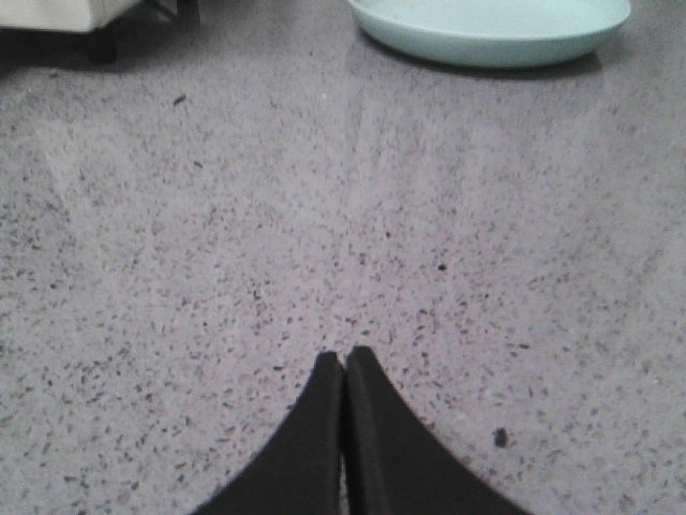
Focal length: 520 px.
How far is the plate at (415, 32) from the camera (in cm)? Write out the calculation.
Actual span ~ 15.7 cm
Opposite edges: (368, 33), (613, 33)
Span in the image = 613 - 368 = 245 px
Depth = focal length * actual span / span in the image = 520 * 15.7 / 245 = 33.3 cm
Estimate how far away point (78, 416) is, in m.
0.149
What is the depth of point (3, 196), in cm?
22.9
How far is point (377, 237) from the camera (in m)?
0.213
